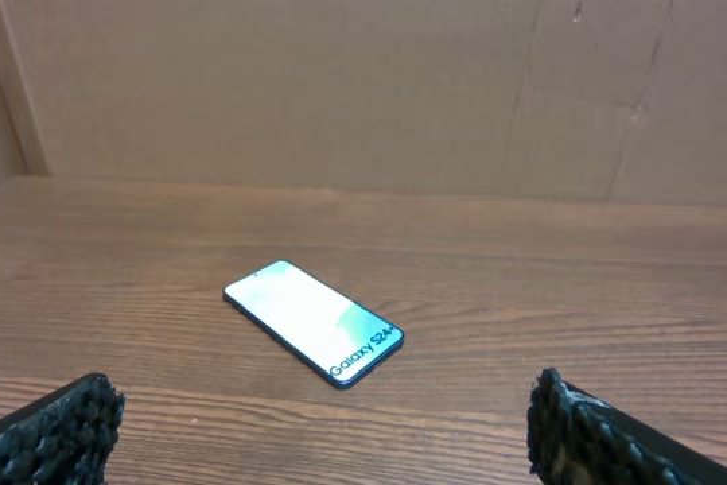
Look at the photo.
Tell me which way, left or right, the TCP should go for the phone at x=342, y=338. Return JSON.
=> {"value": "right"}
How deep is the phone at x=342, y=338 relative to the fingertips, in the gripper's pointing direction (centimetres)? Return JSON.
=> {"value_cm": 20.6}
